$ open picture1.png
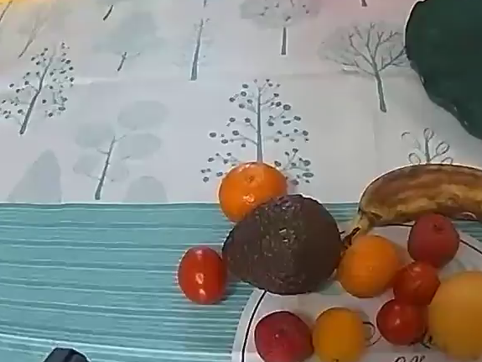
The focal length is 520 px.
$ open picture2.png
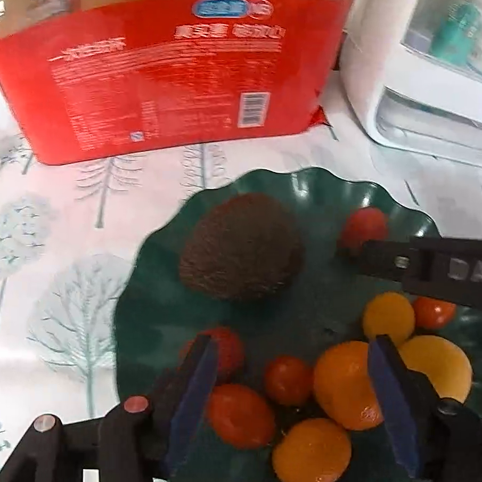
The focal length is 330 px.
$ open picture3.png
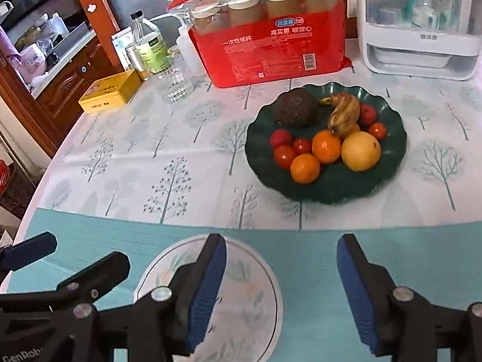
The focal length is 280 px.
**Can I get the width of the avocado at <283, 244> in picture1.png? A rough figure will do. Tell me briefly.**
7 cm or so.

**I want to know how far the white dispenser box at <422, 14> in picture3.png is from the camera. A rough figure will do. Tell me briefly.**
Depth: 40 cm.

